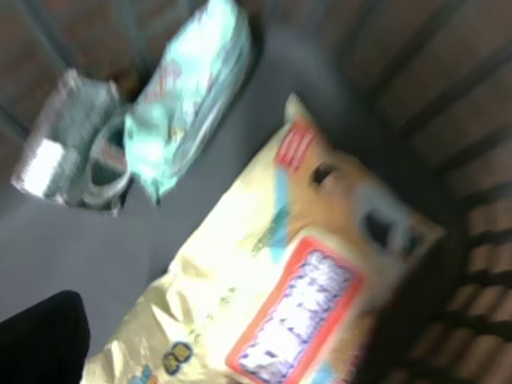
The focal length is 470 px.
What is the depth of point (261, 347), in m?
0.251
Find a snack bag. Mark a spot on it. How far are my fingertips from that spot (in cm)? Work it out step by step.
Where the fingertips would meet: pixel (310, 321), depth: about 9.5 cm
Snack bag: pixel (240, 341), depth: about 25.0 cm
Forward = object depth - fingertip depth = 25.0 - 9.5 = 15.5 cm
Right of the fingertips: about -3.9 cm
Down from the fingertips: about 6.6 cm
Distance = sqrt(forward^2 + right^2 + down^2) = sqrt(15.5^2 + (-3.9)^2 + 6.6^2) = 17.3 cm
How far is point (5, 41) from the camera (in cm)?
17.9
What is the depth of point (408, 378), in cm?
25.9
